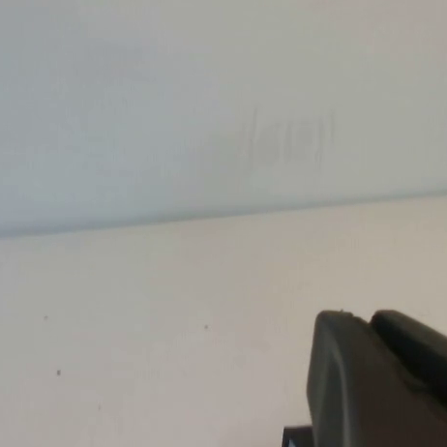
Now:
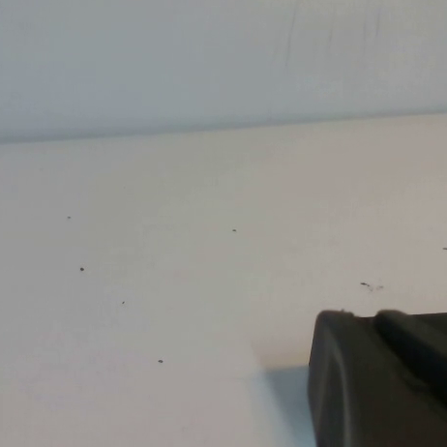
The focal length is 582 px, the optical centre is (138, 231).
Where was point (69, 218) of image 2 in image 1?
[48, 323]
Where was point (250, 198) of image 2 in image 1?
[223, 300]
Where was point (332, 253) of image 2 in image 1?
[302, 359]
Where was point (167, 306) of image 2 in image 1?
[146, 419]
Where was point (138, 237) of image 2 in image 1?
[117, 344]
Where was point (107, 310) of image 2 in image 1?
[87, 425]
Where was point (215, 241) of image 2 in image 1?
[191, 347]
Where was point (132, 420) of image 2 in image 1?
out of view
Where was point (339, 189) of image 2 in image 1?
[306, 289]
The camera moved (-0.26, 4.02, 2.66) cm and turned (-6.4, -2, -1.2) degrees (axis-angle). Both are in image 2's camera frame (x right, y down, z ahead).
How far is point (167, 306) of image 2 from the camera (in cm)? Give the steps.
Match in image 1: (146, 419)
Lens distortion: small
Without the rotation = (146, 419) rotated by (6.4, 2, 1.2) degrees = (163, 350)
Shift in y = 350 − 306 = 44 px
Pixels from centre = 350 − 231 = 119 px
Depth = (focal length × move down − pixels from centre × move ahead) ÷ shift = (582 × 4.02 − 119 × 2.66) ÷ 44 = (2339.64 − 316.54) ÷ 44 = 2023.1 ÷ 44 = 46.0 cm
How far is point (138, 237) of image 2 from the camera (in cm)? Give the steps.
Match in image 1: (117, 344)
Lens distortion: small
Without the rotation = (117, 344) rotated by (6.4, 2, 1.2) degrees = (136, 277)
Shift in y = 277 − 237 = 40 px
Pixels from centre = 277 − 231 = 46 px
Depth = (focal length × move down − pixels from centre × move ahead) ÷ shift = (582 × 4.02 − 46 × 2.66) ÷ 40 = (2339.64 − 122.36) ÷ 40 = 2217.28 ÷ 40 = 55.4 cm
